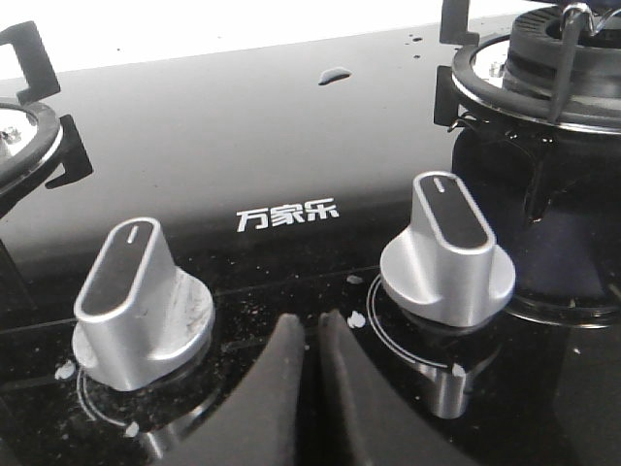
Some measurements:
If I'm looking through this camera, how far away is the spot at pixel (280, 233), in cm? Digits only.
21.1
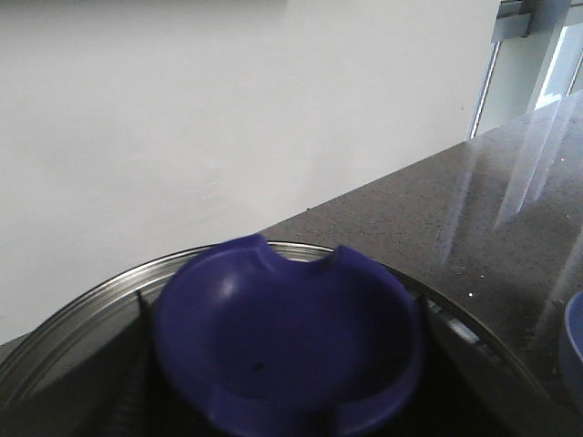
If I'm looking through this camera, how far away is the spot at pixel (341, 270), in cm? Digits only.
12.0
